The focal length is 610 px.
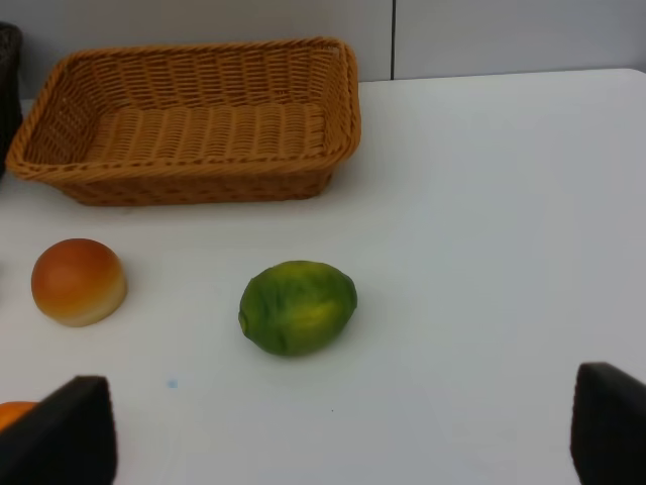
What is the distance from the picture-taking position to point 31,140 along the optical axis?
527 mm

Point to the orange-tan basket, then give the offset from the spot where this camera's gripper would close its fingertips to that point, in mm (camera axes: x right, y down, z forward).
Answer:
(187,126), offset (-142, -153, 505)

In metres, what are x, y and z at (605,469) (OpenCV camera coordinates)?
(0.049, 0.039, 0.107)

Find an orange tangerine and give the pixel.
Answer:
[15, 414]

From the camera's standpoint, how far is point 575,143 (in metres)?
0.576

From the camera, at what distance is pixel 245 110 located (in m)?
0.638

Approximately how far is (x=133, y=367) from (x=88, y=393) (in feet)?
1.149

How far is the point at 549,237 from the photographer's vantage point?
498 mm

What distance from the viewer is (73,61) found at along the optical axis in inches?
23.69

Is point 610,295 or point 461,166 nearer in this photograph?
point 610,295

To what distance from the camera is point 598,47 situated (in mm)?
636

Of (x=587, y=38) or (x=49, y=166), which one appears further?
(x=587, y=38)

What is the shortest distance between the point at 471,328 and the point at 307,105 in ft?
1.013

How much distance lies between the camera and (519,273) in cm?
47.6

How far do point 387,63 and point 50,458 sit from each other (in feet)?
2.002

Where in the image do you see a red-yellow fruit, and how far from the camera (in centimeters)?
(78, 281), 43.8 centimeters

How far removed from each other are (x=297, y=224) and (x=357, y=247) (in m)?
0.059

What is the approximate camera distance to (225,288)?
0.484 metres

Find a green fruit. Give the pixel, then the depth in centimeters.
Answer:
(298, 307), 39.8 centimeters

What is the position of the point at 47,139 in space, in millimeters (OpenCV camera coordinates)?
(-245, -96, 552)
